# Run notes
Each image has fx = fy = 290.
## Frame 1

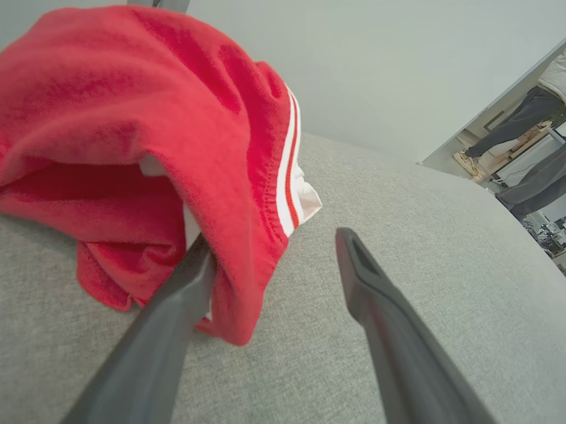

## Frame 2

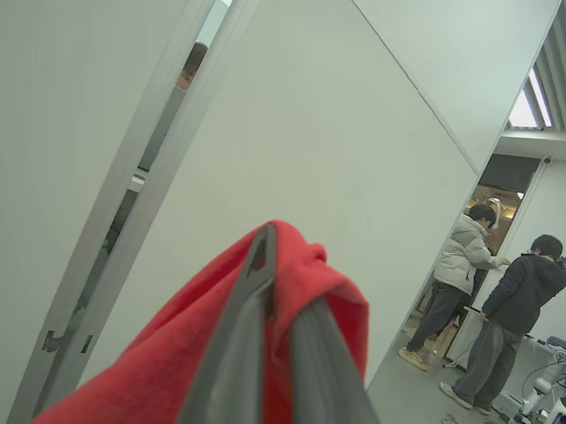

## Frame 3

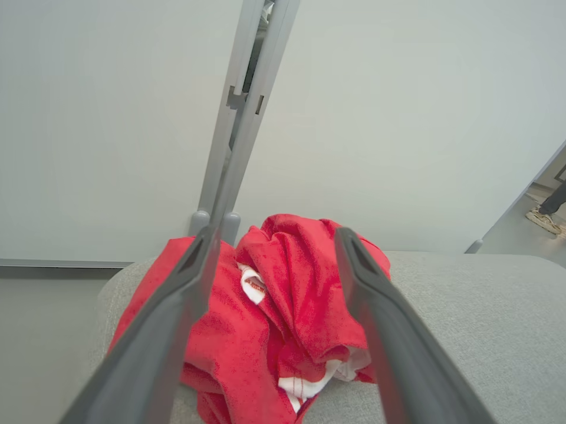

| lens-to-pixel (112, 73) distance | 42.2 centimetres. |
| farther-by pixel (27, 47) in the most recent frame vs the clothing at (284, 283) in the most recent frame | 15.5 centimetres. |
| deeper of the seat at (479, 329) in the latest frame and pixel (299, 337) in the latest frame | The seat at (479, 329) in the latest frame. |
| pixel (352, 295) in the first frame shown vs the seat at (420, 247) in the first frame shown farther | The seat at (420, 247) in the first frame shown. |
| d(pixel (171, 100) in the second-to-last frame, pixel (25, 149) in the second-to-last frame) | 19.8 centimetres. |
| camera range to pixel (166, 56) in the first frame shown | 10.7 centimetres. |
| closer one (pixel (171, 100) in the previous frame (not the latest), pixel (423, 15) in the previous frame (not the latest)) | Pixel (171, 100) in the previous frame (not the latest). |
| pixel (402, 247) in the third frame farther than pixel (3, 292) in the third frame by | 41.2 centimetres. |
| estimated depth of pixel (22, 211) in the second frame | 35.2 centimetres. |
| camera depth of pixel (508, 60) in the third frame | 64.2 centimetres. |
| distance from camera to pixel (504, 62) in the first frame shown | 79.9 centimetres. |
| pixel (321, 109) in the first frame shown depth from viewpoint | 69.3 centimetres. |
